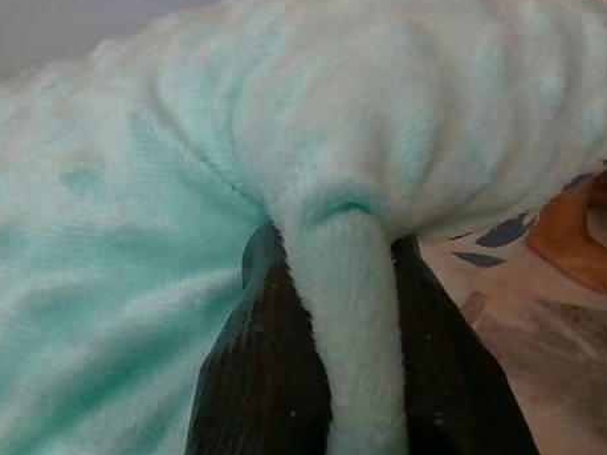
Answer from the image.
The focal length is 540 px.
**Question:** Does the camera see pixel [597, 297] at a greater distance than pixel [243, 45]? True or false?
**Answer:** true

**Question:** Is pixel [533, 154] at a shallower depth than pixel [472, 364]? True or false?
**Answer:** false

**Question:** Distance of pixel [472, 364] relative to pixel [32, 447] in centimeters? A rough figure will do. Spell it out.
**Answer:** seven centimetres

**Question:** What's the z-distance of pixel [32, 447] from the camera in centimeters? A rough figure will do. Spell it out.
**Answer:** nine centimetres

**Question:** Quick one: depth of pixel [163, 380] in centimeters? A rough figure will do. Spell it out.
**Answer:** nine centimetres

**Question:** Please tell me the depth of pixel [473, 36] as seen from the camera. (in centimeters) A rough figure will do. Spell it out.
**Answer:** ten centimetres

